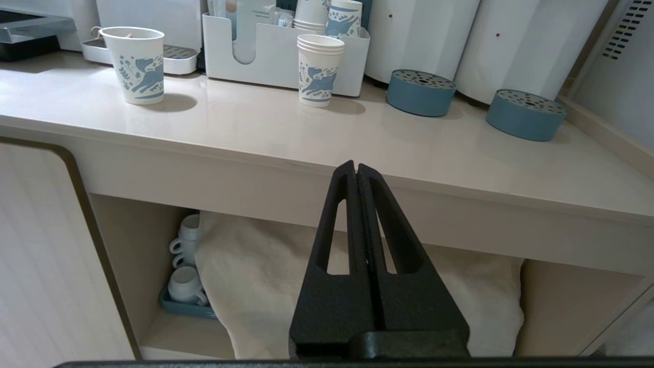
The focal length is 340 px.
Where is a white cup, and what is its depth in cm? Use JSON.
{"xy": [344, 23], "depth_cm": 55.0}
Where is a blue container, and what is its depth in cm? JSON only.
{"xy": [525, 115], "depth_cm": 54.8}
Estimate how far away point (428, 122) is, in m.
0.564
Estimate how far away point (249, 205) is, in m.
0.442
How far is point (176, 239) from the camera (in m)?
0.740
